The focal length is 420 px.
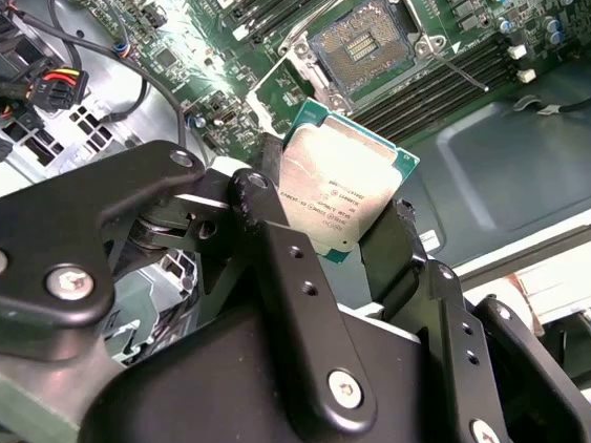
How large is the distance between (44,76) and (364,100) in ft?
0.70

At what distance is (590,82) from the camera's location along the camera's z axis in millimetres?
262

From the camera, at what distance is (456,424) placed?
0.227 feet

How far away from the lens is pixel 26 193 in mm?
74

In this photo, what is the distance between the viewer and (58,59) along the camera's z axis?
0.920 feet

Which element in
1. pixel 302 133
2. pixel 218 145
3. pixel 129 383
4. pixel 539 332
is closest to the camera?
pixel 129 383

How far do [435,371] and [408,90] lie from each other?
263 mm

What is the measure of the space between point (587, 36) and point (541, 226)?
0.558 ft

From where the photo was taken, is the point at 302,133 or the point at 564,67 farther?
the point at 564,67

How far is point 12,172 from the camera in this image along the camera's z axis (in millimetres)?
268

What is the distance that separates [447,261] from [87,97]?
0.982 ft

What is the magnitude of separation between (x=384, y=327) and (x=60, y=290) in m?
0.06

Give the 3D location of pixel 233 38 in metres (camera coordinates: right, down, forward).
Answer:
(-0.044, -0.130, 0.290)

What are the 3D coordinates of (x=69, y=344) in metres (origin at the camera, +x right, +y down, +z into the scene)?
(-0.033, 0.018, 0.062)

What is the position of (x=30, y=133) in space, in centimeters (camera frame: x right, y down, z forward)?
(-17.6, -5.8, 27.5)

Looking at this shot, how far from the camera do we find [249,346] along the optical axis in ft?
0.23

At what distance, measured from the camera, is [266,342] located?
2.90 inches

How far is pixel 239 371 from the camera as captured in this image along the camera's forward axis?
6.7 cm

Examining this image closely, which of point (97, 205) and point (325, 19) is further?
point (325, 19)

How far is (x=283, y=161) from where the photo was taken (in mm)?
142

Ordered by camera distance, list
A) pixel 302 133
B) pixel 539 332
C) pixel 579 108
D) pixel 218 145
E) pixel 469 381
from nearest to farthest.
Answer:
pixel 469 381, pixel 302 133, pixel 579 108, pixel 218 145, pixel 539 332

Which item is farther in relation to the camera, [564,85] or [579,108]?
[564,85]

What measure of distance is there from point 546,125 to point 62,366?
0.30 m
